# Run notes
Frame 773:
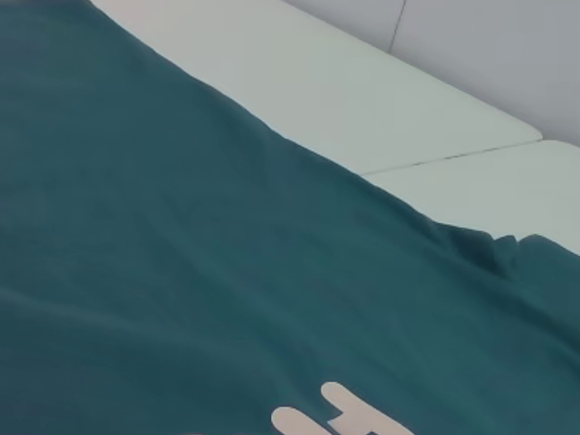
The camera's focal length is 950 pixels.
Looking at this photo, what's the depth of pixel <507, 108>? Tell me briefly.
The camera is 86.8 centimetres from pixel <507, 108>.
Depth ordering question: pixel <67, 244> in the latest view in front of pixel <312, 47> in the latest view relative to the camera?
Yep.
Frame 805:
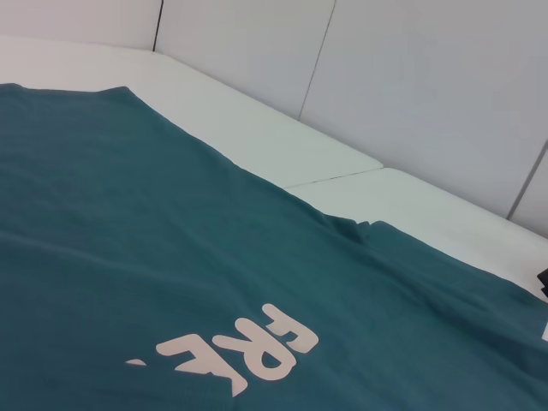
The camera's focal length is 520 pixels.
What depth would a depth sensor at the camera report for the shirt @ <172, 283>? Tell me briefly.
I'd estimate 36.9 centimetres.
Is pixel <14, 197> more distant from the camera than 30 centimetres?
Yep.
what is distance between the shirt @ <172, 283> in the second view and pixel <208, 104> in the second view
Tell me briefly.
I get 53.1 centimetres.
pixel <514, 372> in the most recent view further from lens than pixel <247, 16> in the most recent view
Nope.
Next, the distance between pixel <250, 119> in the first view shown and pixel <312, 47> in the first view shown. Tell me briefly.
Around 26.4 centimetres, point to point.
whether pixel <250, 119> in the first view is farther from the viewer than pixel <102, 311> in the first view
Yep.
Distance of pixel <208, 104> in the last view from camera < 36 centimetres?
Nope.
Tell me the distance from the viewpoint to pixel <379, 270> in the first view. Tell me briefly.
Around 48.4 centimetres.
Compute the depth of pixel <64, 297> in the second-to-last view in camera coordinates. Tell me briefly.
The camera is 38.7 centimetres from pixel <64, 297> in the second-to-last view.
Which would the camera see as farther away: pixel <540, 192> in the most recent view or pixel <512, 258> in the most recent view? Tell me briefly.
The farther one is pixel <540, 192> in the most recent view.
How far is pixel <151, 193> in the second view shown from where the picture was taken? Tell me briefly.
Its depth is about 49.3 centimetres.
